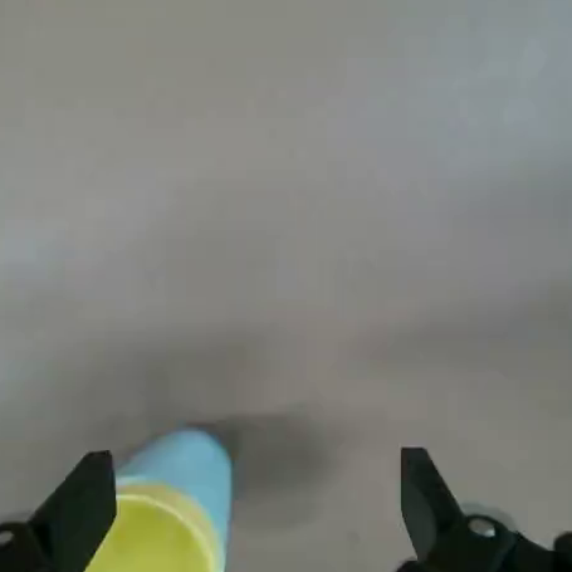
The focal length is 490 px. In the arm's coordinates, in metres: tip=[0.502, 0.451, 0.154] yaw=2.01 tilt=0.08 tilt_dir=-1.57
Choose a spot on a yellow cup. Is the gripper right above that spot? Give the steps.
Yellow cup: at (154, 536)
Where the gripper would land: (292, 349)
Offset right in the picture ≈ -0.056 m
Offset up in the picture ≈ -0.063 m
Picture right, in the arm's axes = (cos(yaw), sin(yaw)) = (cos(2.01), sin(2.01)) = (-0.425, 0.905)
Picture up, in the arm's axes = (-sin(yaw), cos(yaw)) = (-0.905, -0.425)
Move = offset right * picture right + offset up * picture up = -0.056 * (-0.425, 0.905) + (-0.063) * (-0.905, -0.425) = (0.081, -0.024) m
Goal = tip + move = (0.502, 0.451) + (0.081, -0.024) = (0.583, 0.427) m
Distance to move = sqrt(0.081^2 + (-0.024)^2) = 0.084 m
Lined up (within 0.02 m)? 0.084 >= 0.02, so no
